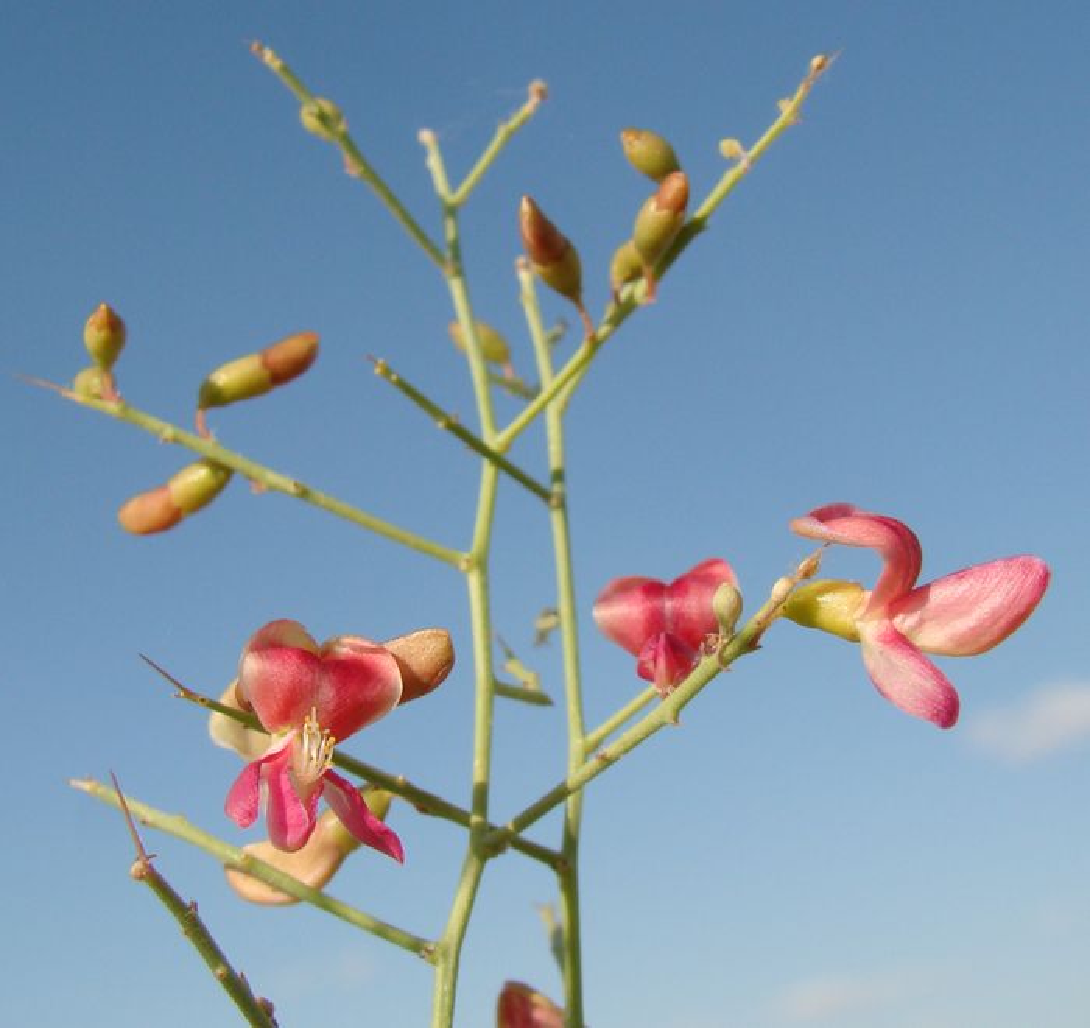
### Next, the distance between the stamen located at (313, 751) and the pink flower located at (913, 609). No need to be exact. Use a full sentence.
From the stamen located at (313, 751) to the pink flower located at (913, 609) it is 1 in.

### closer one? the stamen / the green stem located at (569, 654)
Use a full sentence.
Of the stamen and the green stem located at (569, 654), the shallower in depth is the stamen.

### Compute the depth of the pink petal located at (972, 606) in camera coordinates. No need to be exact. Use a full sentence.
In camera coordinates, the pink petal located at (972, 606) has a depth of 3 in.

